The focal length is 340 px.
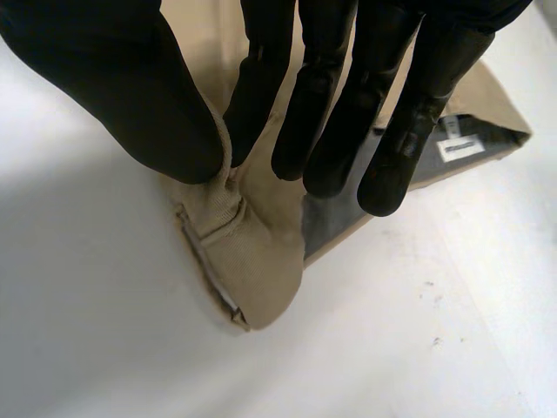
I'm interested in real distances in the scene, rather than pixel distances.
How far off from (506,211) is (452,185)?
6.9 cm

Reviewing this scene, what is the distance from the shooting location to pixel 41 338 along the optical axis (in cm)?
12.2

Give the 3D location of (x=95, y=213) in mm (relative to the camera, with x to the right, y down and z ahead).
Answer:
(-76, 3, 143)

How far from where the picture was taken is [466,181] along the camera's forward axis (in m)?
0.276

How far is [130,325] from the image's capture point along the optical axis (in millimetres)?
136

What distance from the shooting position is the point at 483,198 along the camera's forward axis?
28.1 cm

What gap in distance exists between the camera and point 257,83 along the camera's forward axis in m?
0.136

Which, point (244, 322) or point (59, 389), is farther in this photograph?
point (244, 322)

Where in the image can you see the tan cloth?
(253,252)

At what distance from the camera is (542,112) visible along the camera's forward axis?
0.410 meters

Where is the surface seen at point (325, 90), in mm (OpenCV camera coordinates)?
(19, -45, 132)

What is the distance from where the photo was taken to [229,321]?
6.02 inches

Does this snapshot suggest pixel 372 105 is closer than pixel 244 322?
Yes

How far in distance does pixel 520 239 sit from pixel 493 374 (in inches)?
4.96

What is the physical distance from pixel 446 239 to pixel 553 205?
0.189 meters

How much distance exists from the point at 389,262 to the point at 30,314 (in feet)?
0.587

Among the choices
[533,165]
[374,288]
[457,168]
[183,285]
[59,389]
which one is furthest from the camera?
[533,165]

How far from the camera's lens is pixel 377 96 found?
12.4cm
